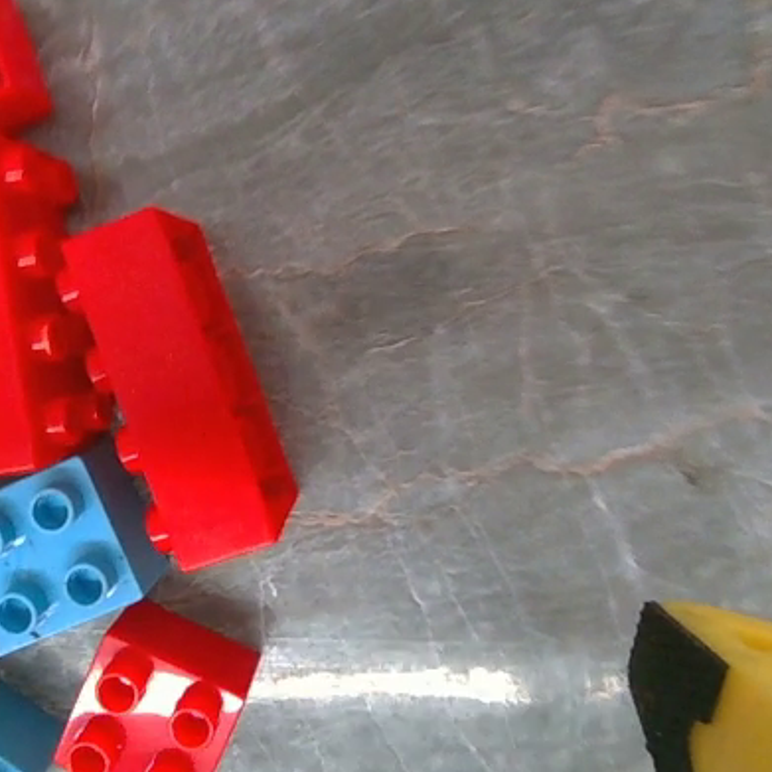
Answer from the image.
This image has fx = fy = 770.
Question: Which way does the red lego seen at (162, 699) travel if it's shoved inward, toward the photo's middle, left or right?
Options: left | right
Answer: right

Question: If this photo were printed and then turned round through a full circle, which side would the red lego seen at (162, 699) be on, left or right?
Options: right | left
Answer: left

